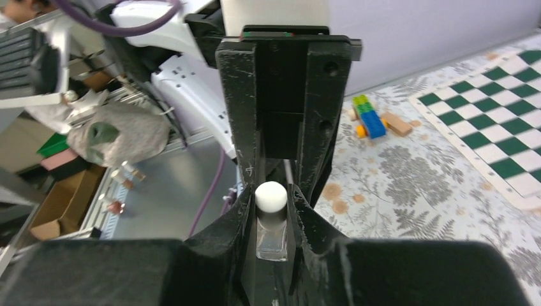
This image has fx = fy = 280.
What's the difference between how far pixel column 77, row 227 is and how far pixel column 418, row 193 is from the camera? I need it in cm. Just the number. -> 136.1
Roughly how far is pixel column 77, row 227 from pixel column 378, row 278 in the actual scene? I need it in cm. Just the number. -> 229.9
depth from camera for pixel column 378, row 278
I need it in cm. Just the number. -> 3.0
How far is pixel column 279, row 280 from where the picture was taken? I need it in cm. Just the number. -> 46.0
